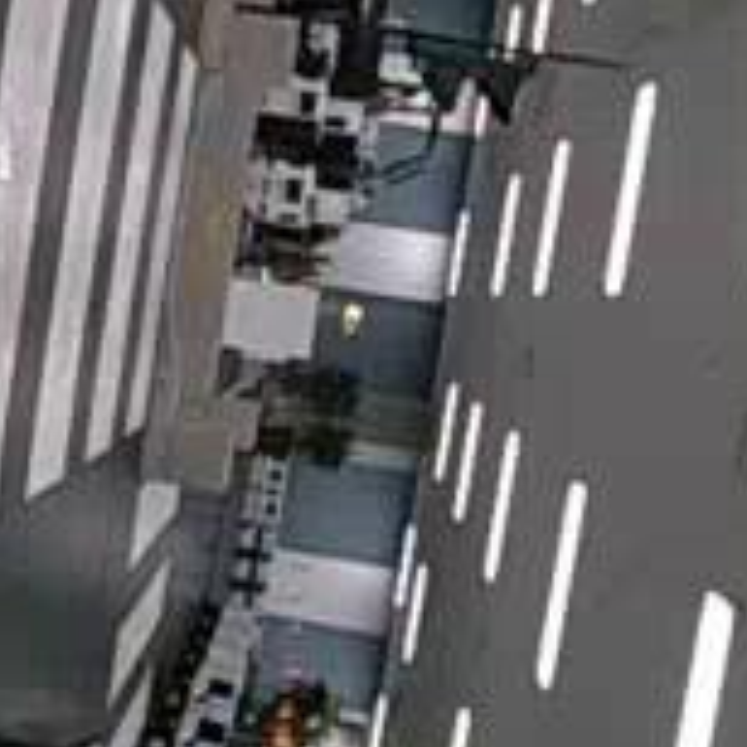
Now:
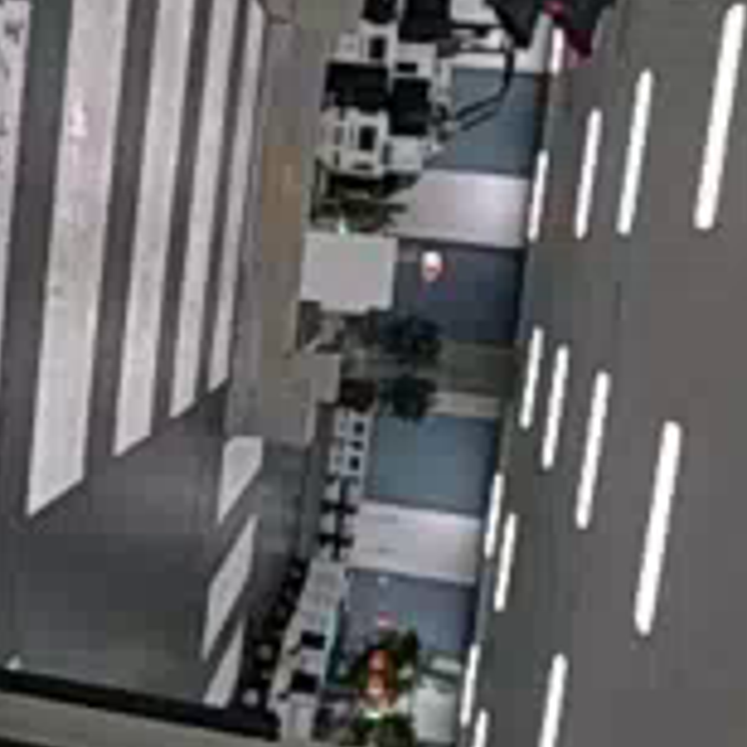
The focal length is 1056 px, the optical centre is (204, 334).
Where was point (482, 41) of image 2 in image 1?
[409, 100]
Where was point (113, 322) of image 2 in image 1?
[31, 364]
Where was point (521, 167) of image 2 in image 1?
[443, 224]
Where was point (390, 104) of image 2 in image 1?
[318, 158]
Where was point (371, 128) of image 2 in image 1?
[298, 180]
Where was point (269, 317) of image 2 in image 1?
[189, 363]
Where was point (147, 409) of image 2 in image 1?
[62, 452]
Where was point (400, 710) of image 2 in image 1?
out of view
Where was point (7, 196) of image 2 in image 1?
out of view
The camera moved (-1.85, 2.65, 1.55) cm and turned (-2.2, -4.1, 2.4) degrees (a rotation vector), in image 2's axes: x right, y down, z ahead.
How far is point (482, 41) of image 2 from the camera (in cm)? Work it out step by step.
Same point in image 1: (409, 100)
Lens distortion: small
With the camera's turn undone = (409, 100) rotated by (2.2, 4.1, -2.4) degrees = (480, 43)
Shift in x = 480 - 482 = -2 px, too small to triangulate
Estimated depth ≈ 1132.0 cm
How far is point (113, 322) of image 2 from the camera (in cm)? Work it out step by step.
Same point in image 1: (31, 364)
Lens distortion: small
With the camera's turn undone = (31, 364) rotated by (2.2, 4.1, -2.4) degrees = (108, 329)
Shift in y = 329 - 322 = 7 px, too small to triangulate
Estimated depth ≈ 393.8 cm
